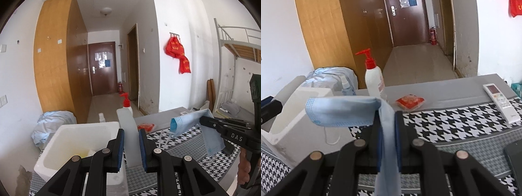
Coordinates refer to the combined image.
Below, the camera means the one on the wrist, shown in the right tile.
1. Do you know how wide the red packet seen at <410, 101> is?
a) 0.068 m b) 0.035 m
a)
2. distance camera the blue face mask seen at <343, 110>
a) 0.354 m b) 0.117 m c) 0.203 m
b)
